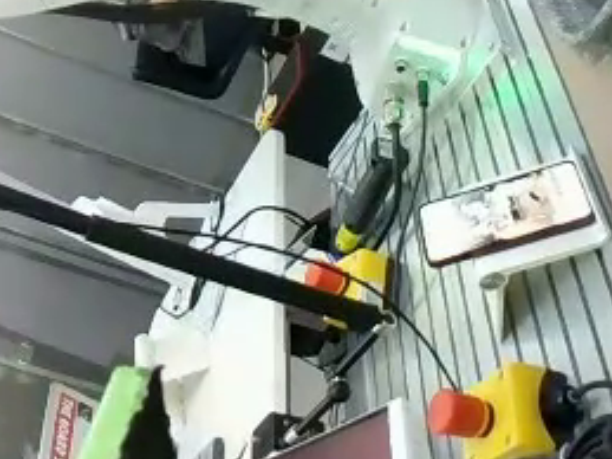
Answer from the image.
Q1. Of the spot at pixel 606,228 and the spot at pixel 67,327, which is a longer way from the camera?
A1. spot at pixel 67,327

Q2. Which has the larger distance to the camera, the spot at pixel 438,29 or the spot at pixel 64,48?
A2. spot at pixel 64,48

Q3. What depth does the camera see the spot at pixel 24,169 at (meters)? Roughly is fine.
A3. 3.6

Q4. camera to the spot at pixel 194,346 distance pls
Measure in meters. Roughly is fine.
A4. 1.3

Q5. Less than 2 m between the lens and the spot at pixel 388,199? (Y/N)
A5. Y

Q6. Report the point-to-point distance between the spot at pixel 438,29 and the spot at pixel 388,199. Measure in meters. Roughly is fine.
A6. 0.2

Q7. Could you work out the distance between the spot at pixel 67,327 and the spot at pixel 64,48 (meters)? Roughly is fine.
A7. 1.5

